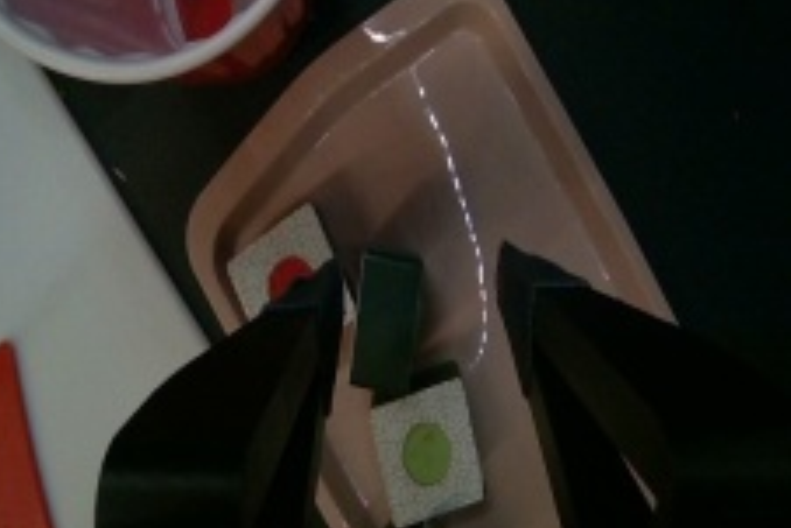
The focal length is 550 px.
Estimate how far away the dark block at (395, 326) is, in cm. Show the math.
True size ≈ 2.1 cm
Edge pixels: (358, 323), (418, 328)
Size in the image = √((418 − 358)² + (328 − 323)²) = 60 px
Distance = focal length × true size ÷ size in the image = 550 × 2.1 ÷ 60 = 19.2 cm
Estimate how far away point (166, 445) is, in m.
0.07
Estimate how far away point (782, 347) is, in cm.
22.6
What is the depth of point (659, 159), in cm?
22.5
